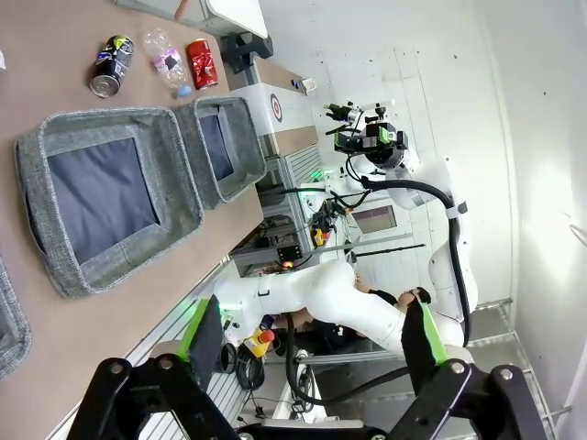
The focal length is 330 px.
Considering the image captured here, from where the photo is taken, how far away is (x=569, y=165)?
69.20 inches

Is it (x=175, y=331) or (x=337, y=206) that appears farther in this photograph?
(x=337, y=206)

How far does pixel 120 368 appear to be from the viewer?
0.286 feet

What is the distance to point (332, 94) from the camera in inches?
120.92

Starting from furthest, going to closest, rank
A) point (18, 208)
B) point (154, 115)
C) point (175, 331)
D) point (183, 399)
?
1. point (175, 331)
2. point (154, 115)
3. point (18, 208)
4. point (183, 399)

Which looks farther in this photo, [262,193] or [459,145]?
[459,145]

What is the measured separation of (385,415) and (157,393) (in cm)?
315.5

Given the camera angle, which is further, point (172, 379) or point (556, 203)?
point (556, 203)

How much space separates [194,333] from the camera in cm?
11.2

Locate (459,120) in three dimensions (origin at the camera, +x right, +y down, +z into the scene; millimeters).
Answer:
(1579, -999, 2855)

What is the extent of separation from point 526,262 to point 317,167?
231.7cm

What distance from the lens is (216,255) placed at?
0.749 meters

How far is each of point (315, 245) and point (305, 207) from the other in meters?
0.257

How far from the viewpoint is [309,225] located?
2.025 metres

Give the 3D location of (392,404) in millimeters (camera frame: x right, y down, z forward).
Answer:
(888, 1680, 2701)

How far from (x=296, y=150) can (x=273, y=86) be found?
0.448 metres

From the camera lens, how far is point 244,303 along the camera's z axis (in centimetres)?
90.2

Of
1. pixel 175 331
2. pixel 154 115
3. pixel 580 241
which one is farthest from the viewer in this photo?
pixel 580 241

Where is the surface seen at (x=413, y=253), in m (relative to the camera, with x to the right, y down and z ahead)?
(1.185, 0.300, 3.243)

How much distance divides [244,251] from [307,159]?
0.803 m

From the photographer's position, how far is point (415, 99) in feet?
9.503

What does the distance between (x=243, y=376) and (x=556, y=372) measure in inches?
111.38

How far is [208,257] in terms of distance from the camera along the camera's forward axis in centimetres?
71.6
